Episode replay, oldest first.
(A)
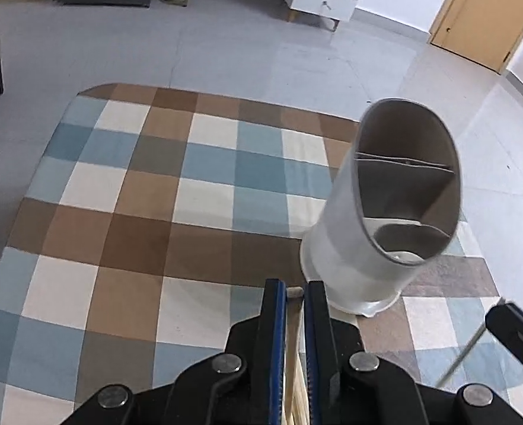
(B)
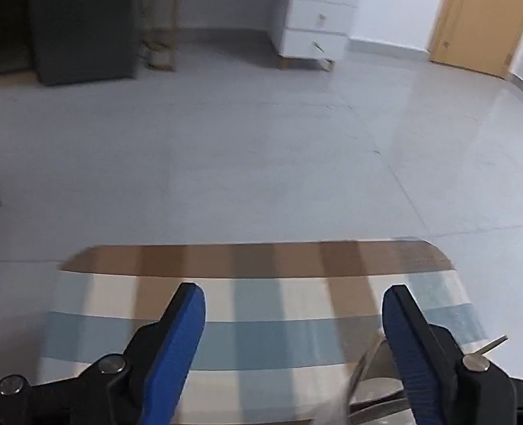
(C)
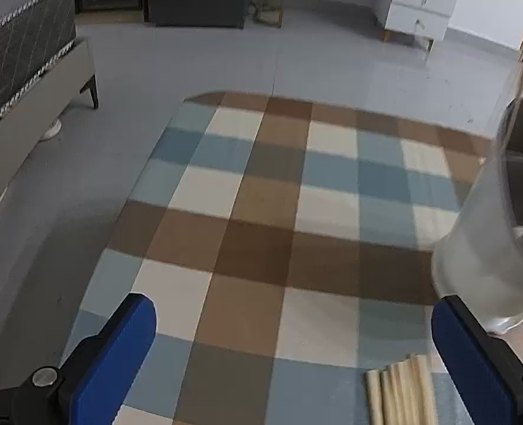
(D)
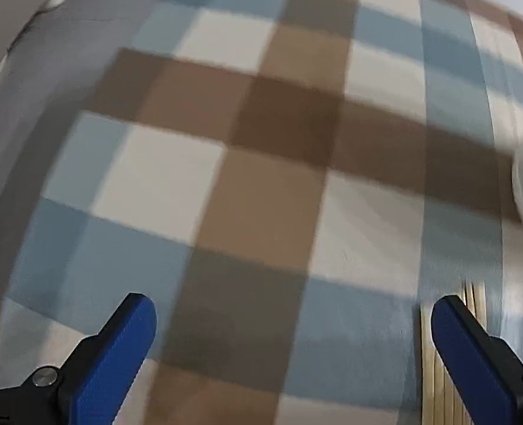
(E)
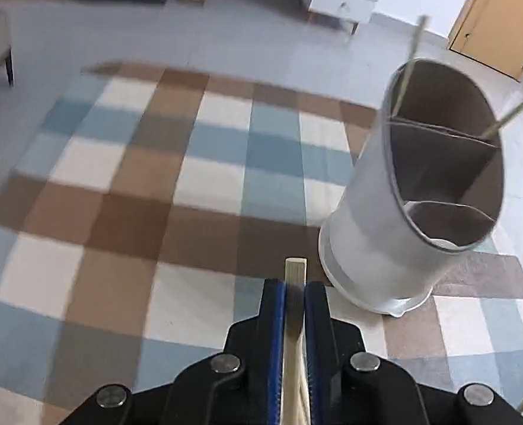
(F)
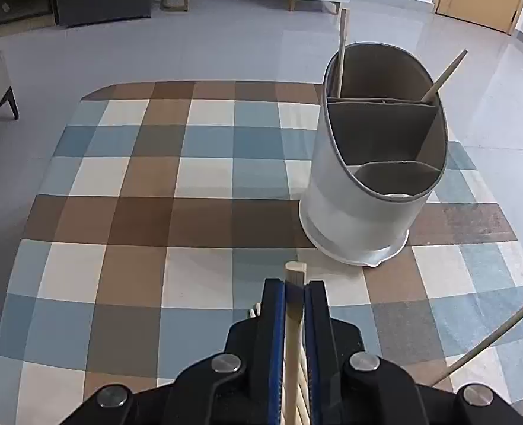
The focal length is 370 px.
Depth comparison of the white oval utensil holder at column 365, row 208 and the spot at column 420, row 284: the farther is the spot at column 420, row 284.
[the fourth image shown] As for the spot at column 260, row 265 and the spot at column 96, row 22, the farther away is the spot at column 96, row 22.
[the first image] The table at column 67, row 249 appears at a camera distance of 315 millimeters.
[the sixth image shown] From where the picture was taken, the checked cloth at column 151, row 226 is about 358 millimeters away.
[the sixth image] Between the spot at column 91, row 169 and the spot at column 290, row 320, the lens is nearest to the spot at column 290, row 320.
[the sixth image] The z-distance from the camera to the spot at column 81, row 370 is 257 millimeters.
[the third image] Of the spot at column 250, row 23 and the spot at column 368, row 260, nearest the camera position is the spot at column 368, row 260.
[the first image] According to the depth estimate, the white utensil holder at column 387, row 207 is 314 millimeters from the camera.
